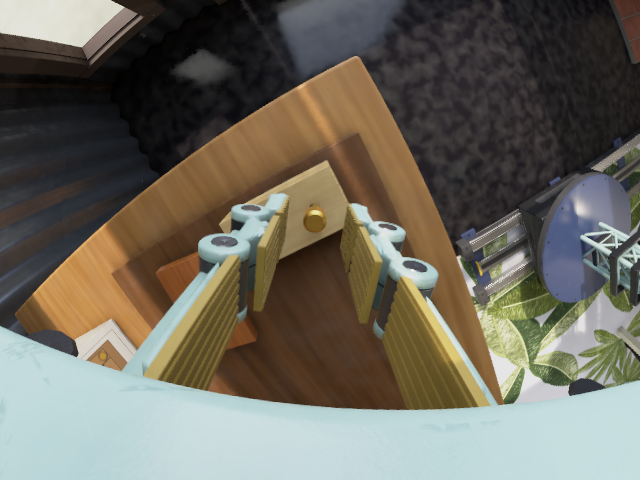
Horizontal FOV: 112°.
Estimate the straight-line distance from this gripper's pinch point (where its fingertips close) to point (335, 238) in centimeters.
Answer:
10.4

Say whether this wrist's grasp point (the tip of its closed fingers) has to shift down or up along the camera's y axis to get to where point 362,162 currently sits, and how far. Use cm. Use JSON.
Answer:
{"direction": "up", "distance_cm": 6.4}

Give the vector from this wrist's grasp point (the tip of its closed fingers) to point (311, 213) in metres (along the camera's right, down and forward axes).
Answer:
(-0.003, -0.014, 0.019)

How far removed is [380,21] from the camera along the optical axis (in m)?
0.89

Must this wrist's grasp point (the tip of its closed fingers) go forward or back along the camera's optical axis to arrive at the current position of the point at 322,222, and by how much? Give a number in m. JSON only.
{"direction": "forward", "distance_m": 0.020}

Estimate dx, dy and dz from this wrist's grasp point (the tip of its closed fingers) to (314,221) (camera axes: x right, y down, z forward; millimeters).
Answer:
(-1, -9, 20)

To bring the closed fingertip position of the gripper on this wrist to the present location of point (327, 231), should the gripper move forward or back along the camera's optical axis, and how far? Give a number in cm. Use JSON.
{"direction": "forward", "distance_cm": 6.2}

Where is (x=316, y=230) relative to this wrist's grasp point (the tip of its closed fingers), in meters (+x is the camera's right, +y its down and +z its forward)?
(0.000, -0.003, 0.022)

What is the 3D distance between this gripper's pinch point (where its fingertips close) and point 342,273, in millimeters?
123

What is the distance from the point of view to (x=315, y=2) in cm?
86.1

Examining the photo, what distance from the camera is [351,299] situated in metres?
0.33

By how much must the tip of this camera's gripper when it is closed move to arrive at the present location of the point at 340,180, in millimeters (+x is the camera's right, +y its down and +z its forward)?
(21, -48, 83)

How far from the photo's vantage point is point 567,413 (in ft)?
0.10

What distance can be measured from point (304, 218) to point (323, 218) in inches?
0.50

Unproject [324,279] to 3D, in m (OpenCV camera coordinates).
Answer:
(0.004, 0.038, 0.317)

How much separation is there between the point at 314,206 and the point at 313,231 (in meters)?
0.02

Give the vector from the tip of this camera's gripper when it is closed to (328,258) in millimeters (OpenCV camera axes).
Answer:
(11, 21, 109)

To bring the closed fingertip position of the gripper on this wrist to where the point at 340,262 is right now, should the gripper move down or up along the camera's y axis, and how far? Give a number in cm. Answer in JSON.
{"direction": "down", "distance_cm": 2.5}

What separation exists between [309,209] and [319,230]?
1.6 centimetres

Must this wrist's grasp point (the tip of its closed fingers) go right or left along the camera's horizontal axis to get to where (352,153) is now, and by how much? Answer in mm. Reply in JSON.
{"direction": "right", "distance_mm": 31}
